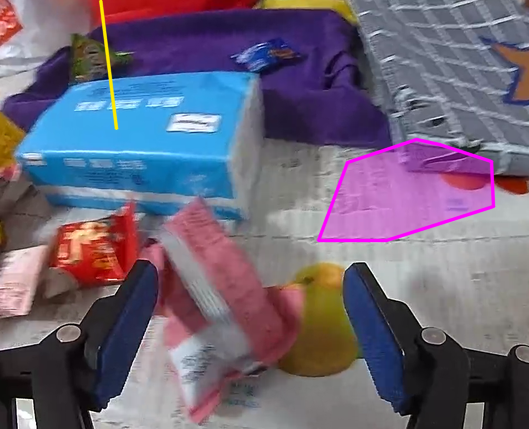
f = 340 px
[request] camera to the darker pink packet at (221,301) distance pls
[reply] ~0.111 meters
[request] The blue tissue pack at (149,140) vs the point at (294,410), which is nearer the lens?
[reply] the point at (294,410)
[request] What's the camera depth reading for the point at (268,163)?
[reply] ~0.235 meters
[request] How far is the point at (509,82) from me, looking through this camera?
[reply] ~0.252 meters
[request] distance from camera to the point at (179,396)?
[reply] ~0.137 meters
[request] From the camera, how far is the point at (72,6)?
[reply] ~0.381 meters
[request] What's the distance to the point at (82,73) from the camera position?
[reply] ~0.308 meters
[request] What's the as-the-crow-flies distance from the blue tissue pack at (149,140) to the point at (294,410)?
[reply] ~0.151 meters
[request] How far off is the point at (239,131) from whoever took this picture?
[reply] ~0.173 meters
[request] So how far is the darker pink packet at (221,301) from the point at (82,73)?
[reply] ~0.322 meters
